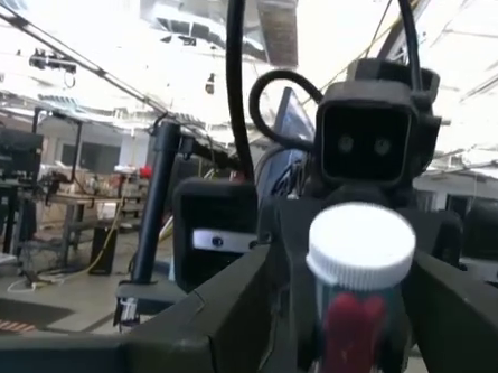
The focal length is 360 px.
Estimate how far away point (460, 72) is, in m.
3.960
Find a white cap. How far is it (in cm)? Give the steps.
Position in the image: (362, 235)
Edge pixels: (309, 238), (412, 255)
Size in the image = √((412 − 309)² + (255 − 238)²) = 104 px
Physical size ≈ 2.4 cm
Depth = focal length × physical size / size in the image = 360 × 2.4 / 104 = 8.3 cm
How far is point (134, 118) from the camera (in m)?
4.583
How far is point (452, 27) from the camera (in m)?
3.477
